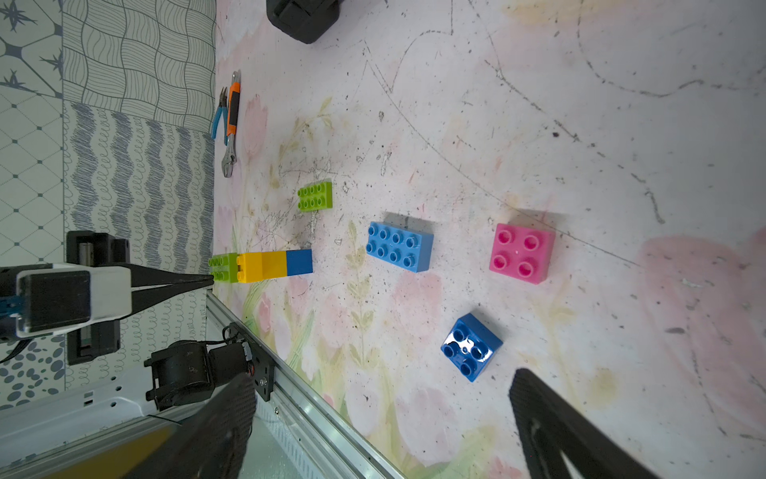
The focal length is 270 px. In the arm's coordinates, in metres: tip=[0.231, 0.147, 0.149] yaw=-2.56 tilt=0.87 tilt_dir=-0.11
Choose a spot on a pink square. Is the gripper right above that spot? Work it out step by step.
Pink square: pixel (522, 248)
Where the gripper would land: (508, 315)
Gap right in the image ≈ 0.016 m
Gap up in the image ≈ 0.047 m
Image right, in the arm's axes = (cos(yaw), sin(yaw)) = (cos(-2.56), sin(-2.56)) = (-0.836, -0.549)
Image up, in the arm's axes = (-sin(yaw), cos(yaw)) = (0.549, -0.836)
Move = gap right * image right + gap up * image up = 0.016 * (-0.836, -0.549) + 0.047 * (0.549, -0.836) = (0.012, -0.048) m
New position = tip + move = (0.231, 0.147) + (0.012, -0.048) = (0.243, 0.099) m
Length of the move = sqrt(0.012^2 + (-0.048)^2) = 0.049 m
Lined up (within 0.02 m)? 0.049 >= 0.02, so no
